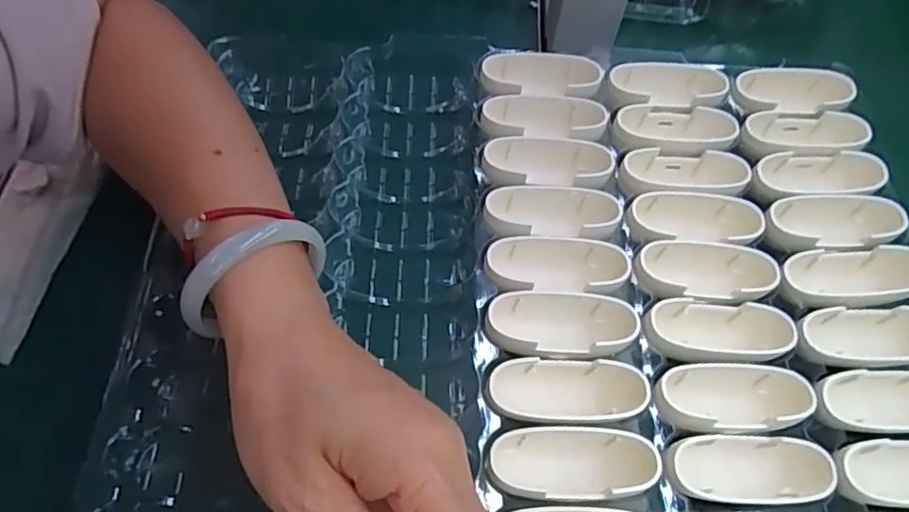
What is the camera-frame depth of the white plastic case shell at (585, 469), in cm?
25.8
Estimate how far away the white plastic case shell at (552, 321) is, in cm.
28.9
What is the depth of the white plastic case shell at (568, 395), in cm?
27.3
